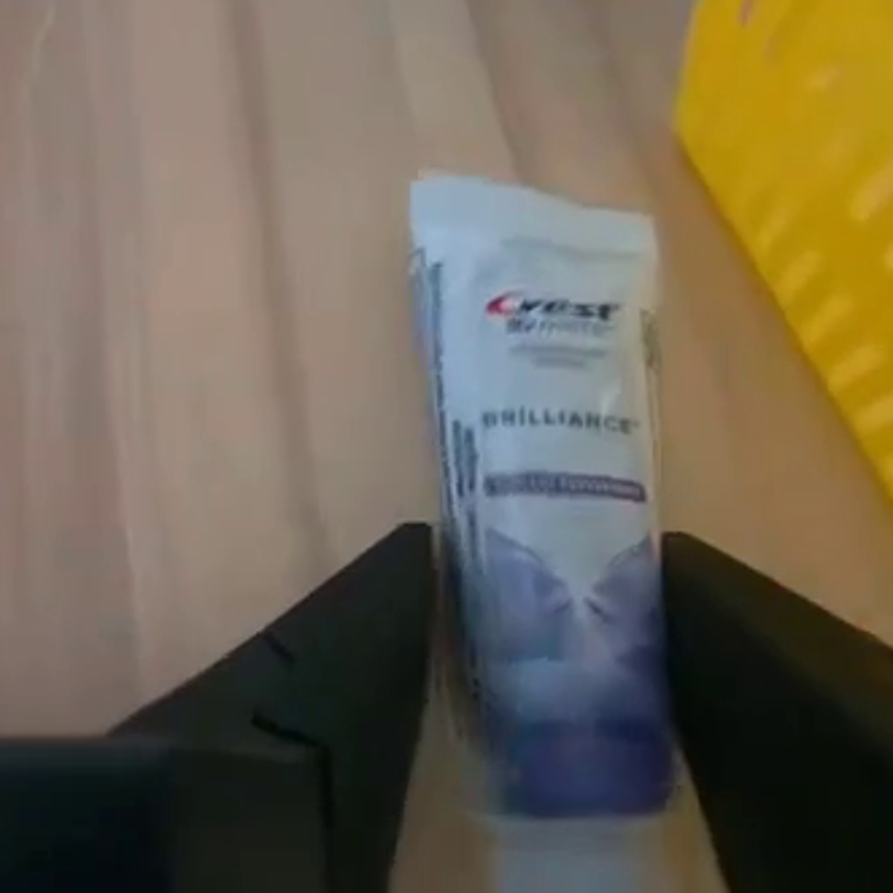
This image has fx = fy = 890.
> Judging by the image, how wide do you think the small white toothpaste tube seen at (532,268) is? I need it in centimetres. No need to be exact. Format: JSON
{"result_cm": 2}
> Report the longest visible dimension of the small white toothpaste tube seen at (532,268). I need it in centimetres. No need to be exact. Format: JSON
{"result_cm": 7}
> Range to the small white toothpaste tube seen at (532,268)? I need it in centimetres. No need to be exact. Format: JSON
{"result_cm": 10}
